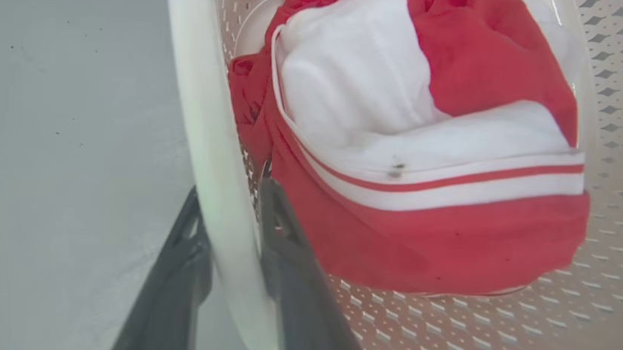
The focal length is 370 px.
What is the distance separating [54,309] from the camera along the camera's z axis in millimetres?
226

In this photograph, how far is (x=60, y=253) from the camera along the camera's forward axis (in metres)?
0.228

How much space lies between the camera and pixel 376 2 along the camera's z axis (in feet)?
0.544

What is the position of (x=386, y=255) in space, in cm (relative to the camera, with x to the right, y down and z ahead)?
(3.2, 3.5, 16.8)

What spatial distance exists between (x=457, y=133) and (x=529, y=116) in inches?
1.11

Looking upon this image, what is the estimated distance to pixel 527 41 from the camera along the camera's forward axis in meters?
0.186

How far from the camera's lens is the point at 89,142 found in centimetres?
23.7

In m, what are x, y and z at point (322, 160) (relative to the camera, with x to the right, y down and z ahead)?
(0.004, -0.006, 0.156)

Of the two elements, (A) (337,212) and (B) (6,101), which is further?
(B) (6,101)

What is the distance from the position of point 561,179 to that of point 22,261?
30.4cm

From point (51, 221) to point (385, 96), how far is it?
22.8 cm

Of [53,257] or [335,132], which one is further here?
[53,257]

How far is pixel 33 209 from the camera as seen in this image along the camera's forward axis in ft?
0.739

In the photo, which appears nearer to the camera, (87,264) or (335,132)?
(335,132)

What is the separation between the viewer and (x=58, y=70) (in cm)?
23.4

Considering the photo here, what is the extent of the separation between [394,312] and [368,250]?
60 mm

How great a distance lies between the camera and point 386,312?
20.9cm
